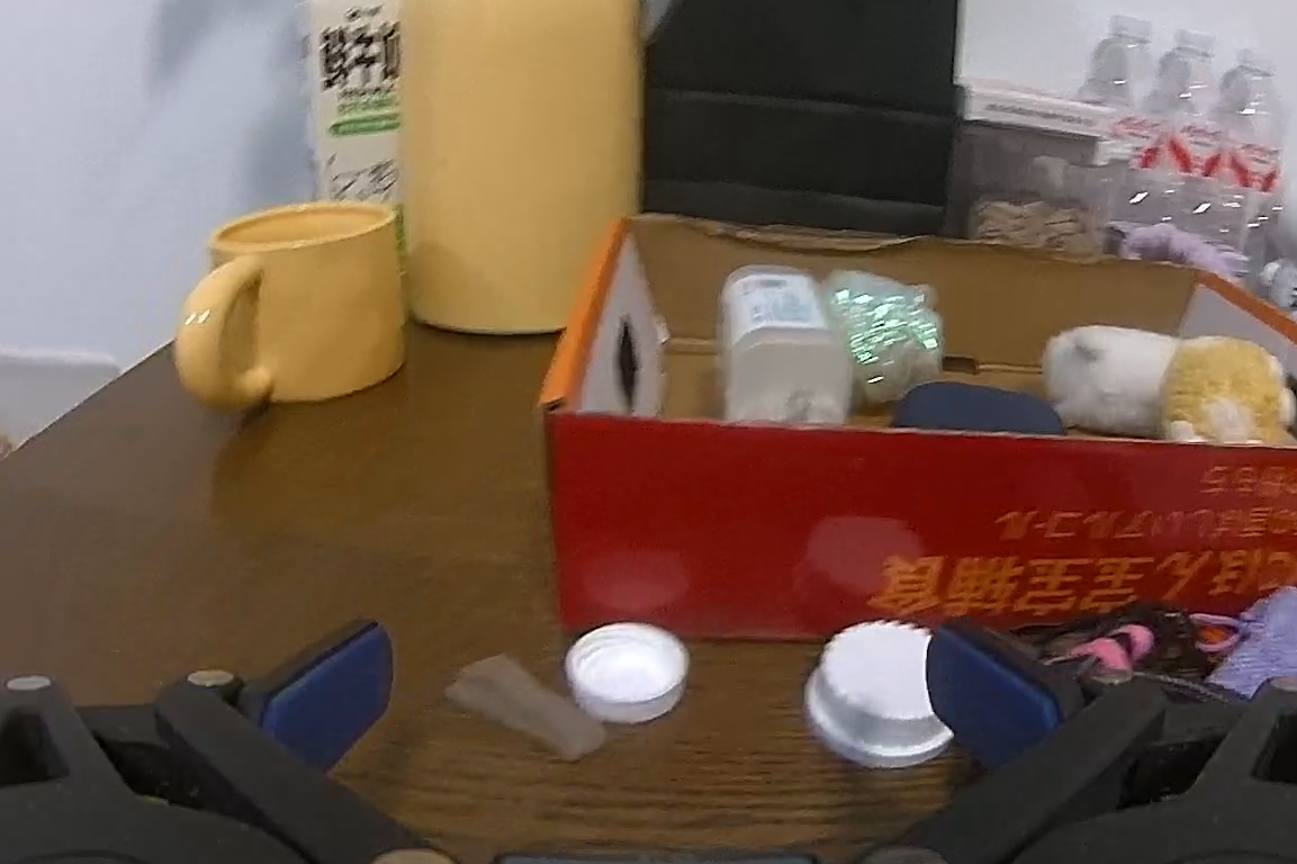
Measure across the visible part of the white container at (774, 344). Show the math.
Actual span ≈ 4.4 cm
Opposite edges: (718, 346), (846, 346)
Apparent span = 846 - 718 = 128 px
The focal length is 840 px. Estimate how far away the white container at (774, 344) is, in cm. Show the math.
Depth = focal length * actual span / apparent span = 840 * 4.4 / 128 = 28.9 cm
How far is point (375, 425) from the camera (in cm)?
35.1
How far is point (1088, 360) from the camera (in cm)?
34.5
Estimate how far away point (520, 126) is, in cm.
40.8
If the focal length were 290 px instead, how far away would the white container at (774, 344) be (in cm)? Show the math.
Depth = focal length * actual span / apparent span = 290 * 4.4 / 128 = 10.0 cm
